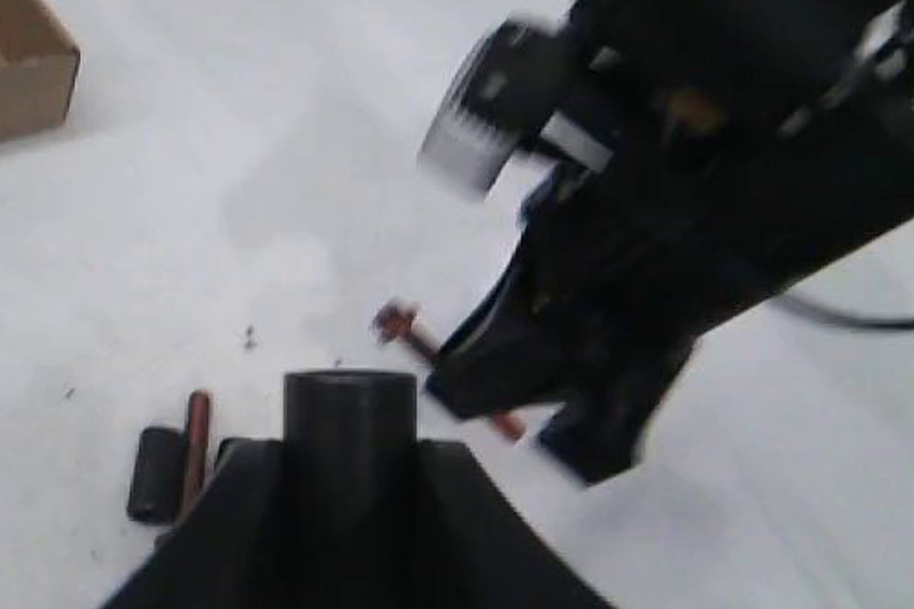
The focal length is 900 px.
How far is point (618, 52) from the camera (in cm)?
21.2
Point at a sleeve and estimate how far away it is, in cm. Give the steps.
Pixel: (351, 558)
Edge pixels: (286, 513), (416, 514)
Size in pixels = √((416 − 286)² + (514 − 513)²) = 130 px
Physical size ≈ 1.5 cm
Depth = focal length × physical size / size in pixels = 900 × 1.5 / 130 = 10.4 cm
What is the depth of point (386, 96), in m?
0.531
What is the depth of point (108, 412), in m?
0.357
